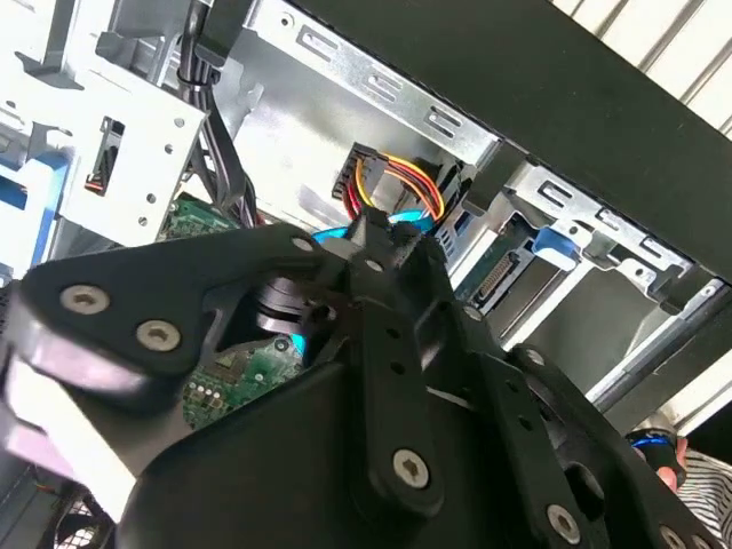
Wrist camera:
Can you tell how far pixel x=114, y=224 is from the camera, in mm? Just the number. 165
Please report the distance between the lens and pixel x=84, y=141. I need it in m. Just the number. 0.151
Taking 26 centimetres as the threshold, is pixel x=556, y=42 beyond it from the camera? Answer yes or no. No.
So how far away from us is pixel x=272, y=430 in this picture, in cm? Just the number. 6.8
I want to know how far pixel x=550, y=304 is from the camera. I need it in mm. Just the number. 192
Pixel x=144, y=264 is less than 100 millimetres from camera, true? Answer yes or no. Yes.
